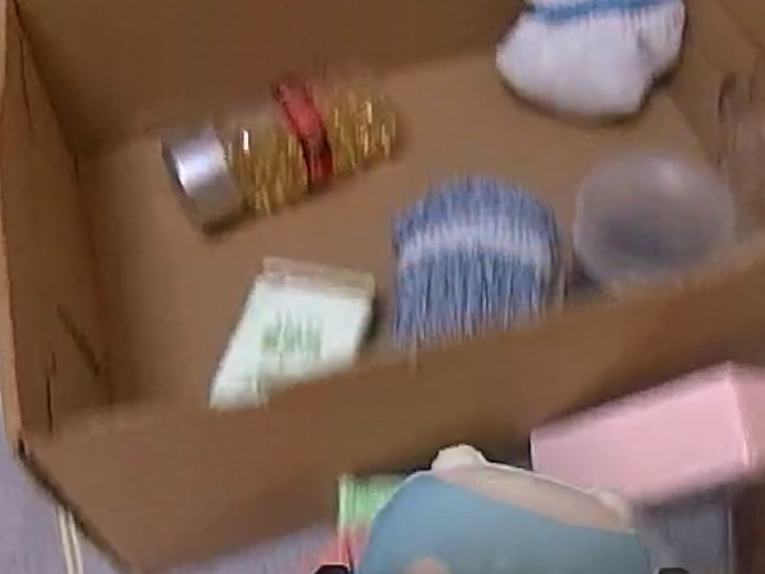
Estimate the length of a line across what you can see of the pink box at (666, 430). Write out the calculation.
Physical span ≈ 3.2 cm
Edges: (656, 388), (682, 496)
Apparent span = √((682 - 656)² + (496 - 388)²) = 111 px
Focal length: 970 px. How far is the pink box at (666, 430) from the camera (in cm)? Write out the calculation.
Depth = focal length × physical span / apparent span = 970 × 3.2 / 111 = 28.0 cm
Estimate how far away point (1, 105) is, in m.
0.278
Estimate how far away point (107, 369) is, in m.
0.340
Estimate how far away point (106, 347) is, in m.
0.349
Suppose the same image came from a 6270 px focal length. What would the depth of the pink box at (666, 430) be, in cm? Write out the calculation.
Depth = focal length × physical span / apparent span = 6270 × 3.2 / 111 = 180.8 cm
